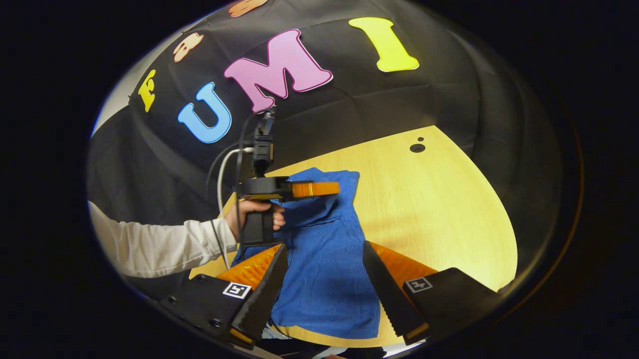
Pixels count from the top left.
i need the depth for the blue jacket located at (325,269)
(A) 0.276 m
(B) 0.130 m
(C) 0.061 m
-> A
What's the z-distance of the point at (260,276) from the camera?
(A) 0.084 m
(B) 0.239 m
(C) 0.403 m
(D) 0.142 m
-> A
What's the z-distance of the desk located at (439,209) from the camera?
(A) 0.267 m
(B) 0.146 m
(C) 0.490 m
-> A
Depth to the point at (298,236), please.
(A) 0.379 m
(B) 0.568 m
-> A
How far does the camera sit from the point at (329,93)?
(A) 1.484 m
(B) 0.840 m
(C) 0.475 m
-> C
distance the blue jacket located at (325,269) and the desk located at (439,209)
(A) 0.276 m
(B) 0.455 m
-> A
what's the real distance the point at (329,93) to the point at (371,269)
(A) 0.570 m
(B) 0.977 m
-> A
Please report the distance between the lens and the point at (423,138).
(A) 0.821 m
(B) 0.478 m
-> B
